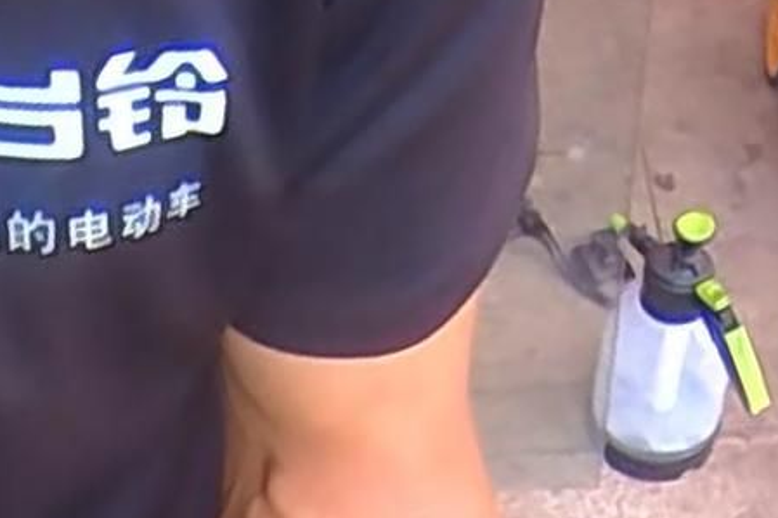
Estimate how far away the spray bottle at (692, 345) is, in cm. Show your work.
Edge pixels: (619, 216), (689, 470)
Real span ≈ 27.5 cm
Span in pixels = √((689 - 619)² + (470 - 216)²) = 263 px
Focal length ≈ 1370 px
Distance from the camera = focal length × real span / span in pixels = 1370 × 27.5 / 263 = 143.3 cm
